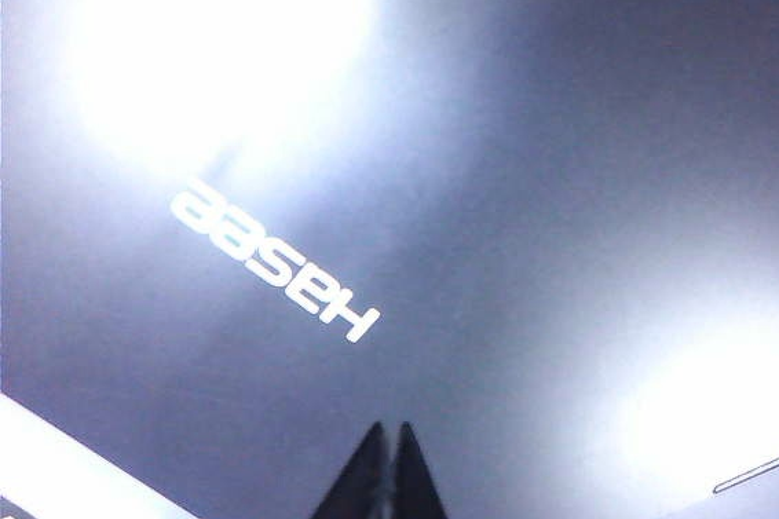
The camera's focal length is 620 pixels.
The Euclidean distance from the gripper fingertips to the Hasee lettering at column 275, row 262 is 5.2cm.
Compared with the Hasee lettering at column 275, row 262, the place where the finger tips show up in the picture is lower.
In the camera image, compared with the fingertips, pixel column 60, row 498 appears lower.
